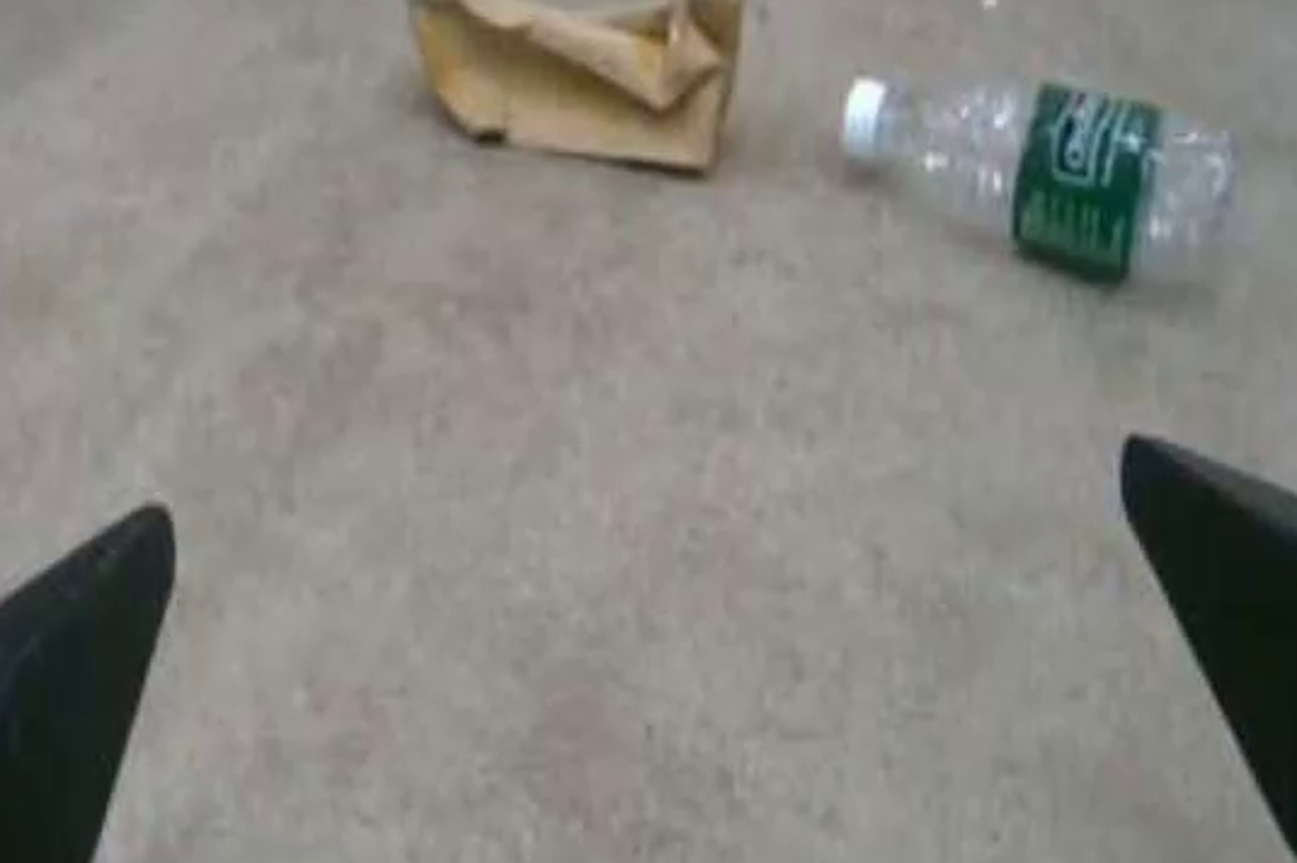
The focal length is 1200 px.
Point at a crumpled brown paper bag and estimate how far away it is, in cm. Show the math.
Position in the image: (583, 71)
Opposite edges: (423, 75), (735, 75)
Size in pixels = 735 - 423 = 312 px
Real size ~ 16.9 cm
Distance = focal length * real size / size in pixels = 1200 * 16.9 / 312 = 65.0 cm
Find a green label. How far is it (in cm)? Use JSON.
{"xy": [1055, 178], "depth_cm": 54.3}
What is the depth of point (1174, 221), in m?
0.529
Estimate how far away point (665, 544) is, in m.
0.439
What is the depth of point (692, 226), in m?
0.593
